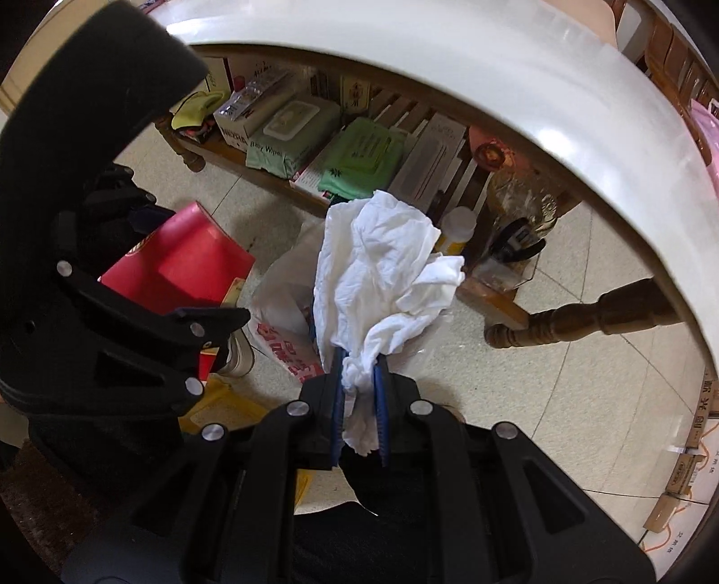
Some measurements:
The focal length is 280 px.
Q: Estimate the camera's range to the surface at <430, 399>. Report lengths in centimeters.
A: ~53.7 cm.
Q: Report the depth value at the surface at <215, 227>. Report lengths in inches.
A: ~4.8 in.
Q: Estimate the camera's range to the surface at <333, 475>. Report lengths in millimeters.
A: ~501 mm.
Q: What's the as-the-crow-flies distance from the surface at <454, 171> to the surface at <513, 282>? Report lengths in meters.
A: ~0.224 m.
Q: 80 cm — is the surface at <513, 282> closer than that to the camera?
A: Yes.
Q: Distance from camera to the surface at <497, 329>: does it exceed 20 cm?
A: Yes.
